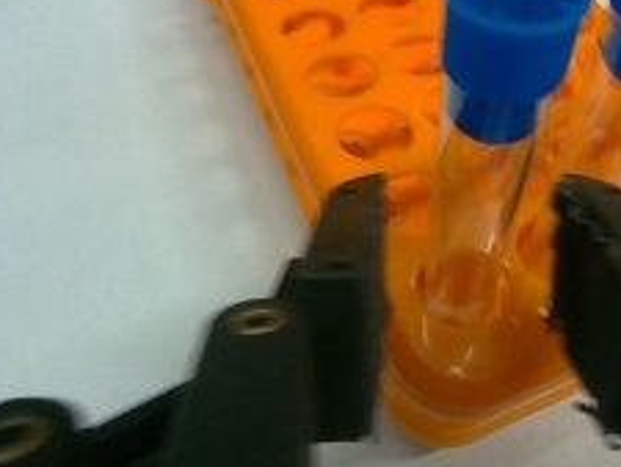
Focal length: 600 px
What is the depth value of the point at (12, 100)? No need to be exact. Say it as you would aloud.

two hundred thirty-three millimetres

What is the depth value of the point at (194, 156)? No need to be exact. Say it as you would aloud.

two hundred nine millimetres

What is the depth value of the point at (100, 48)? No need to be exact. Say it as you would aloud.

two hundred forty-seven millimetres

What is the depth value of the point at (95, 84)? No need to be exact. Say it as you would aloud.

two hundred thirty-five millimetres

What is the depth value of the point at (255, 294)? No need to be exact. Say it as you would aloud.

one hundred seventy-five millimetres

